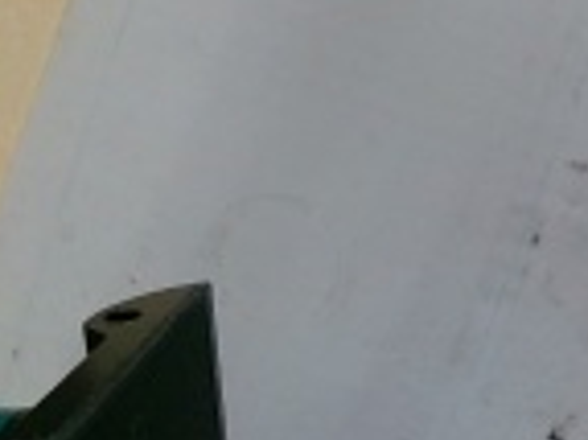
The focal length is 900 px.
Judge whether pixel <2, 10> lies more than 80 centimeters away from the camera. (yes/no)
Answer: No.
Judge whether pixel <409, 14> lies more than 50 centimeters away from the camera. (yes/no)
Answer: No.
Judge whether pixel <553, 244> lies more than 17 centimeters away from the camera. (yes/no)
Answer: Yes.
